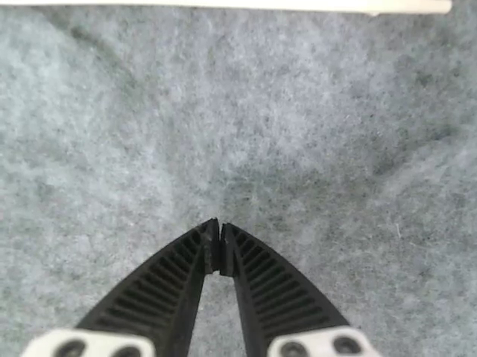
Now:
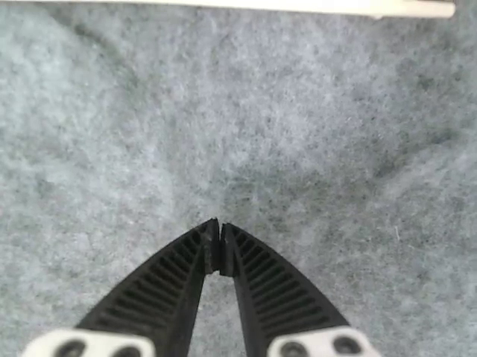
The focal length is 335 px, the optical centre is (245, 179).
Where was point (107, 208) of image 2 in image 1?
[107, 210]
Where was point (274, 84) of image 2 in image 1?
[272, 83]
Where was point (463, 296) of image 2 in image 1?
[466, 293]
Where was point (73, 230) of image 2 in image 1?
[74, 233]
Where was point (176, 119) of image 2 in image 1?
[174, 120]
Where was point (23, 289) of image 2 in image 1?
[26, 292]
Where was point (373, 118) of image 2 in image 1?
[371, 115]
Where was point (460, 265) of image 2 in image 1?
[462, 262]
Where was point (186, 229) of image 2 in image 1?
[186, 229]
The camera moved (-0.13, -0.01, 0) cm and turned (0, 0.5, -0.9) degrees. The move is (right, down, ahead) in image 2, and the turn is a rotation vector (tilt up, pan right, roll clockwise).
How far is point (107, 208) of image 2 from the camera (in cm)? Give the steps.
Same point in image 1: (107, 210)
Lens distortion: small
Without the rotation = (107, 210) rotated by (0, -0.5, 0.9) degrees = (103, 208)
Shift in x = 103 − 107 = -4 px, too small to triangulate
Estimated depth ≈ 12.2 cm
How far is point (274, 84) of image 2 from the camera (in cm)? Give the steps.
Same point in image 1: (272, 83)
Lens distortion: small
Without the rotation = (272, 83) rotated by (0, -0.5, 0.9) degrees = (271, 83)
Shift in x = 271 − 274 = -3 px, too small to triangulate
Estimated depth ≈ 11.6 cm
